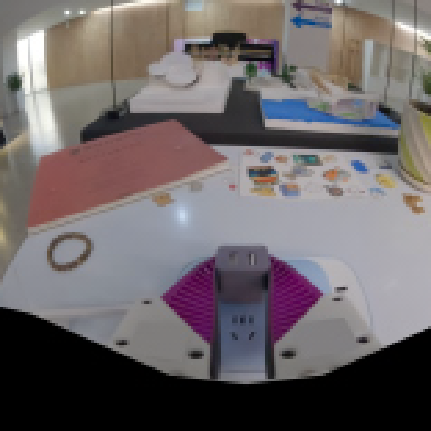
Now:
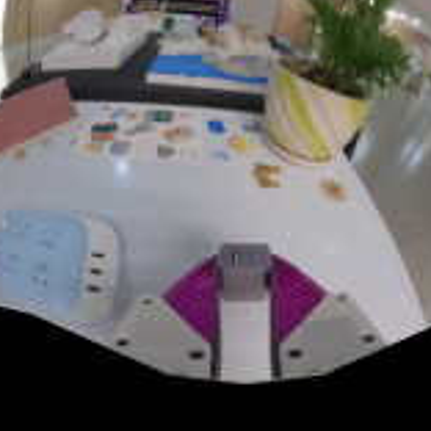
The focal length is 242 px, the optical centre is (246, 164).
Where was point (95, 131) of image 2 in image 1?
[253, 174]
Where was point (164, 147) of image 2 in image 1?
[333, 188]
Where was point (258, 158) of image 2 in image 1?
[402, 191]
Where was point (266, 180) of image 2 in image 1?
[415, 208]
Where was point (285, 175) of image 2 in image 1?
[425, 202]
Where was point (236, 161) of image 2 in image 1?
[389, 194]
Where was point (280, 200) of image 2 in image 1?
[430, 221]
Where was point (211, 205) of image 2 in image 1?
[393, 232]
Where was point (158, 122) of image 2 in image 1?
[311, 165]
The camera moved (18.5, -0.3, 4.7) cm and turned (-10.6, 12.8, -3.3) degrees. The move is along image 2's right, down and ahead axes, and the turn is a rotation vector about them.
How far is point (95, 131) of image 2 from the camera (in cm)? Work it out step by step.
Same point in image 1: (253, 174)
Lens distortion: too large to triangulate
Depth by eye ≈ 36.4 cm
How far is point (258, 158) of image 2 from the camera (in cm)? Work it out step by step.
Same point in image 1: (402, 191)
Lens distortion: too large to triangulate
Depth by eye ≈ 40.4 cm
